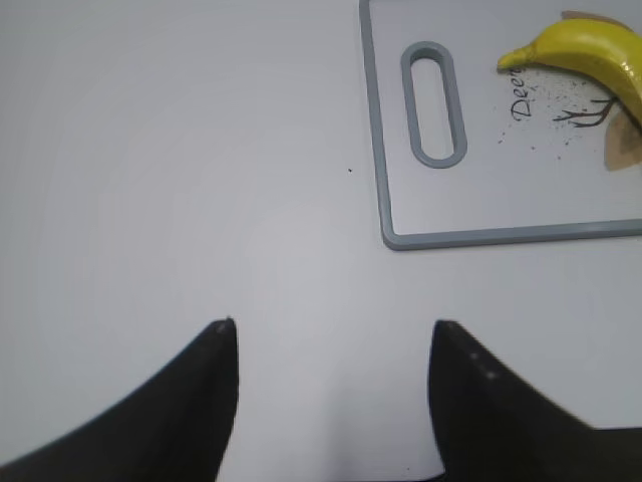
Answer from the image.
depth at the point at (67, 275) (cm) ... 36.1
cutting board in frame ... yes
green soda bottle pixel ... green soda bottle not visible
